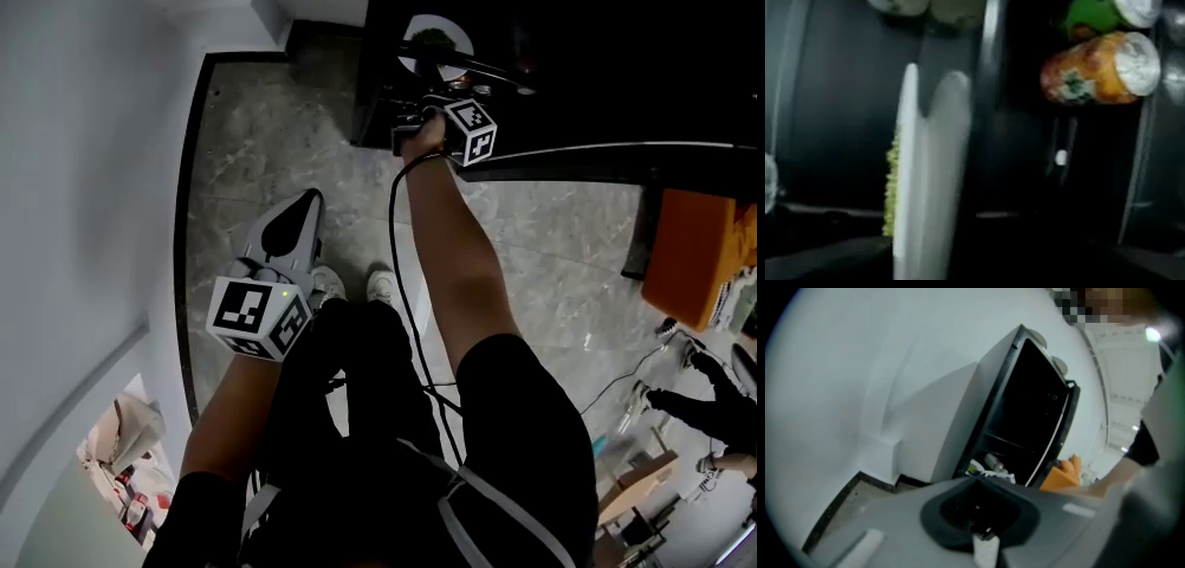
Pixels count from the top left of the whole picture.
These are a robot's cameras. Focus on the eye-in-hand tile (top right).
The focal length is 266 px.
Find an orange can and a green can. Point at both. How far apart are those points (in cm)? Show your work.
Orange can: pixel (1098, 68), depth ≈ 20.8 cm
Green can: pixel (1113, 0), depth ≈ 20.0 cm
Gap across the image ≈ 5.8 cm
Depth gap = 20.8 − 20.0 = 0.8 cm
Total distance = √(gap across the image² + depth gap²) = √(5.8² + 0.8²) = 5.9 cm
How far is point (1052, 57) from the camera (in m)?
0.28
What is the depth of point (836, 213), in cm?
26.6
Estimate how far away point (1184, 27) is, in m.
0.22
